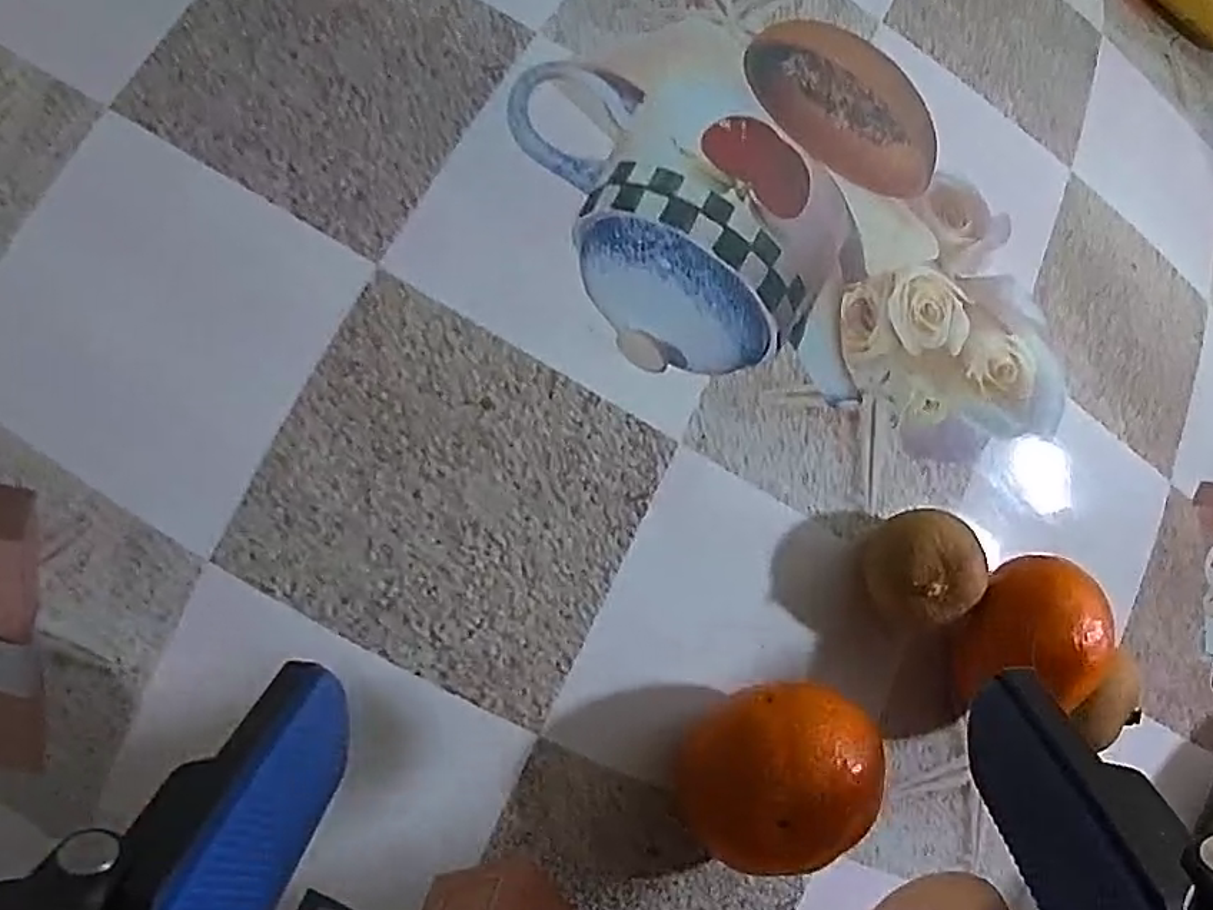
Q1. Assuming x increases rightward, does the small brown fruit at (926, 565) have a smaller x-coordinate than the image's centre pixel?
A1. No.

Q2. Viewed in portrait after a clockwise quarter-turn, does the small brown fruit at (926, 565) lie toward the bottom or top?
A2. Bottom.

